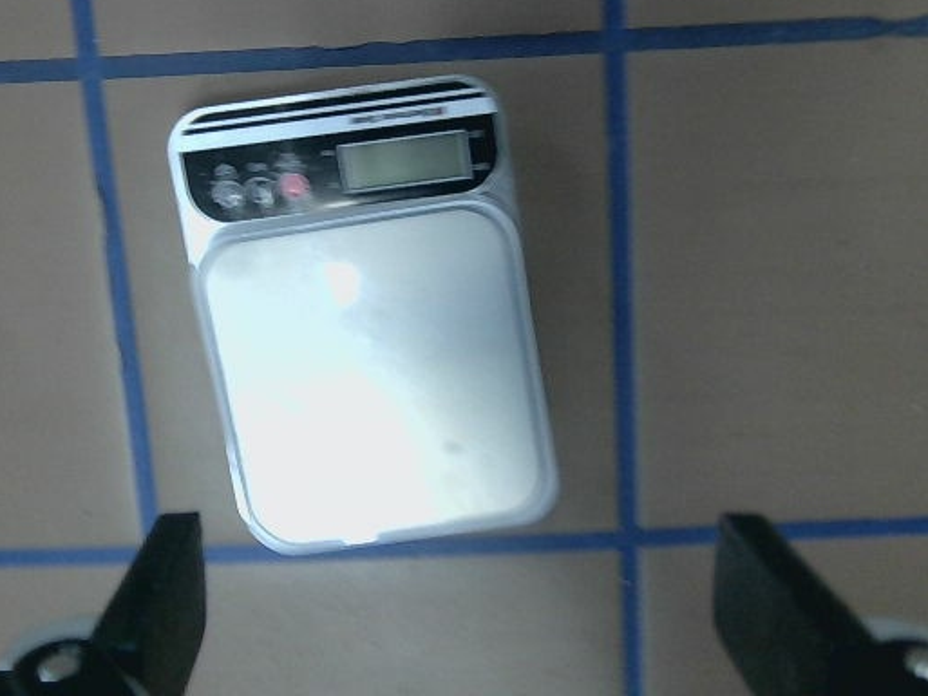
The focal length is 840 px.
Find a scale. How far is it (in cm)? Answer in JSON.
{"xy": [350, 216], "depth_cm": 36.3}
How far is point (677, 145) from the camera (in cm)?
38.5
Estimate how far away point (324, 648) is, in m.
0.431
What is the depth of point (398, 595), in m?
0.426
